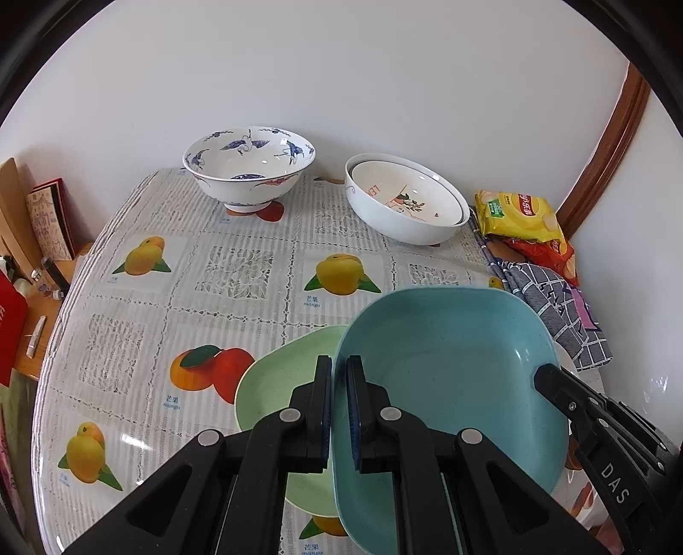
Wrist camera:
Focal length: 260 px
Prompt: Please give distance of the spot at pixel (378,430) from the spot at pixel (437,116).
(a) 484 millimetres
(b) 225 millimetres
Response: (a) 484 millimetres

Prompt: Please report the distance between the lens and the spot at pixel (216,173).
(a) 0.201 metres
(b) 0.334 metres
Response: (b) 0.334 metres

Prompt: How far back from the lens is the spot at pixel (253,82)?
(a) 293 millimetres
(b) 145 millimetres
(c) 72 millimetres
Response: (a) 293 millimetres

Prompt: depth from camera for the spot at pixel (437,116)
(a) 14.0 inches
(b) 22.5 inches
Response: (a) 14.0 inches

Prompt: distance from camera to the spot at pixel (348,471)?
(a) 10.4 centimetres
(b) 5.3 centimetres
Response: (a) 10.4 centimetres

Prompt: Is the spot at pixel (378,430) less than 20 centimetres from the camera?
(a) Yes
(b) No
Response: (a) Yes

